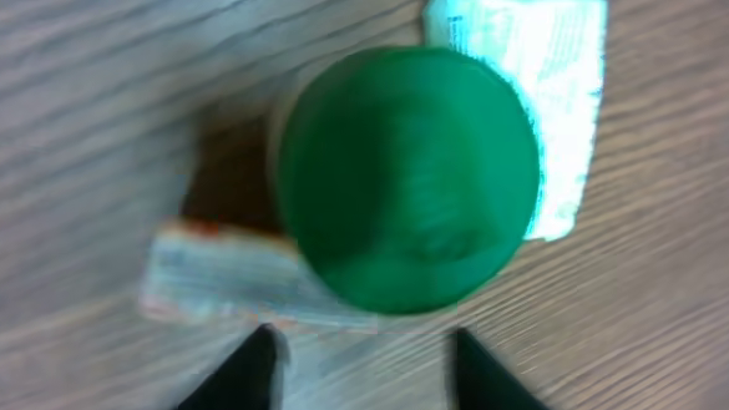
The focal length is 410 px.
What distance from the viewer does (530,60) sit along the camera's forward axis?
0.15 meters

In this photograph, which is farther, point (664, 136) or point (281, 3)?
point (664, 136)

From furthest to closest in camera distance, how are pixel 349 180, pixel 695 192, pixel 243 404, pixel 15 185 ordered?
1. pixel 695 192
2. pixel 15 185
3. pixel 349 180
4. pixel 243 404

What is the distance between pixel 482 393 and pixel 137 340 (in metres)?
0.16

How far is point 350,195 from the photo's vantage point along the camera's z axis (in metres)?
0.09

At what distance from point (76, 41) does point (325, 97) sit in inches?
4.23

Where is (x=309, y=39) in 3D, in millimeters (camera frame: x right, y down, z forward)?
(-21, -65, 157)

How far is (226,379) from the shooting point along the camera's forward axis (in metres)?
0.07

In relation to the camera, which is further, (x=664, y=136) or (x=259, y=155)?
(x=664, y=136)

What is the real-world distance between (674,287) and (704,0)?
170mm

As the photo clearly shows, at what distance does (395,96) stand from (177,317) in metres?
0.14

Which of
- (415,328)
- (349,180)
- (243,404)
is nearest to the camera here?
(243,404)

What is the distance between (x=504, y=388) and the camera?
2.54 inches

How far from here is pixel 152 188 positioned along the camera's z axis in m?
0.16

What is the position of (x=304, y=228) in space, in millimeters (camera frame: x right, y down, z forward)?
(-14, 5, 95)

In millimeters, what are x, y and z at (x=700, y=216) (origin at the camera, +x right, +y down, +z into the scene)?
(209, 7, 244)

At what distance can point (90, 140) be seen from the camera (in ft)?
0.48

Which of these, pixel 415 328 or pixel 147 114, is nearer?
pixel 147 114

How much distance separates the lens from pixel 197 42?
5.81 inches

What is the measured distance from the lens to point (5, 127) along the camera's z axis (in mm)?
140

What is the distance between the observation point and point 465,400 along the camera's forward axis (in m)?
0.08

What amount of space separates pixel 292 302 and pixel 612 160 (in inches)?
7.18

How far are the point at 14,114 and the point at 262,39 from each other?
3.48 inches
